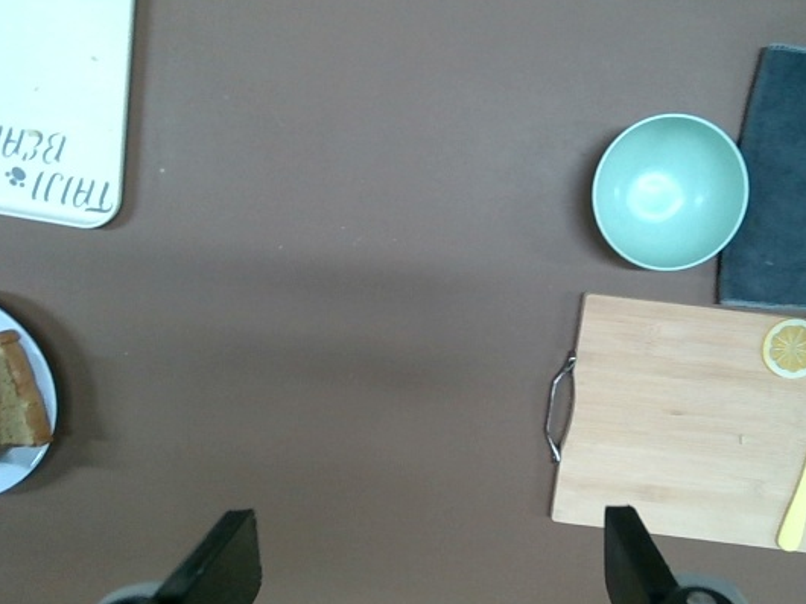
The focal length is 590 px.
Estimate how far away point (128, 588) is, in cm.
63.3
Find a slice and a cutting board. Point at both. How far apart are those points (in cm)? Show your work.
Slice: at (14, 422), depth ≈ 55.3 cm
Cutting board: at (686, 432), depth ≈ 57.7 cm
Gap in the image plane ≈ 64.6 cm
Depth gap = 57.7 − 55.3 = 2.4 cm
Distance = √(gap in the image plane² + depth gap²) = √(64.6² + 2.4²) = 64.6 cm
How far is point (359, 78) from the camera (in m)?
0.547
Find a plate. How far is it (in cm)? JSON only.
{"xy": [6, 467], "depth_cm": 58.7}
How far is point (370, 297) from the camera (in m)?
0.578
